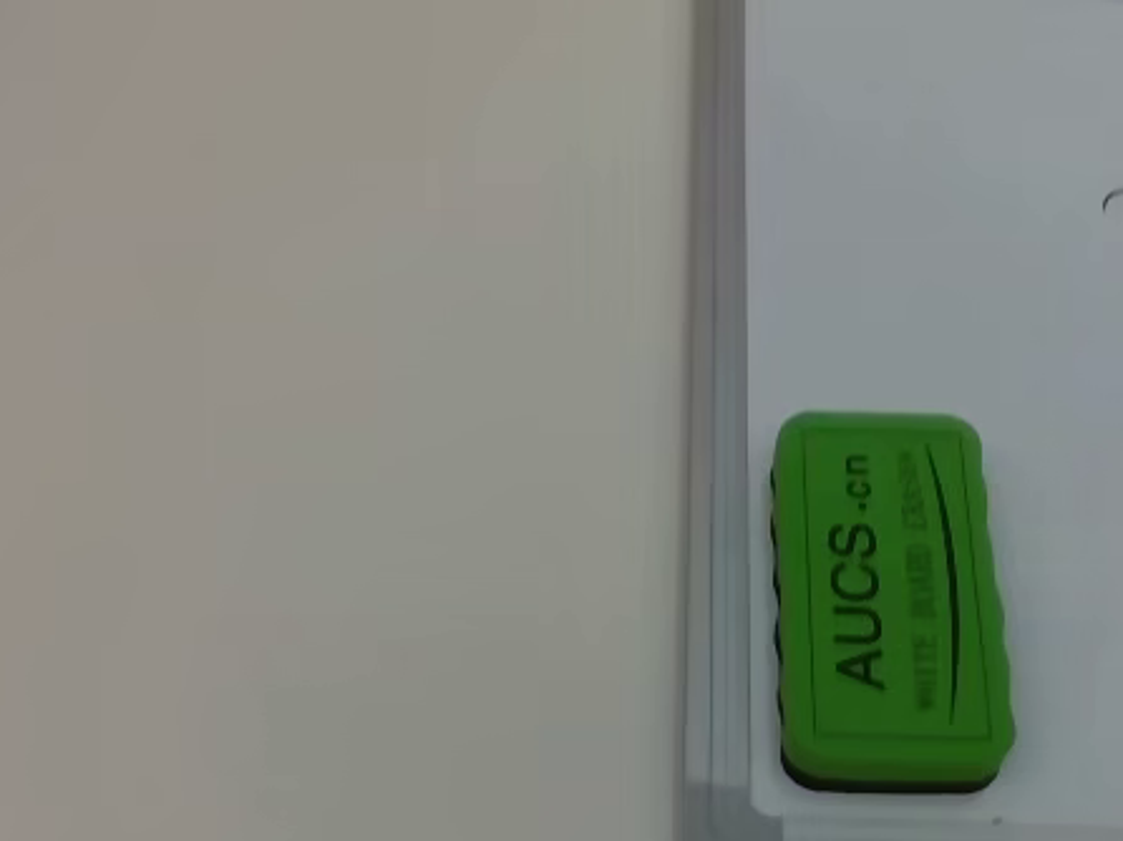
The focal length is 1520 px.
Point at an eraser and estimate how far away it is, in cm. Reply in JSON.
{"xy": [885, 605], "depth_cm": 40.1}
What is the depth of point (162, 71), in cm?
52.8
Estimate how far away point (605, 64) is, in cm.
54.3
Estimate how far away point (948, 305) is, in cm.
49.7
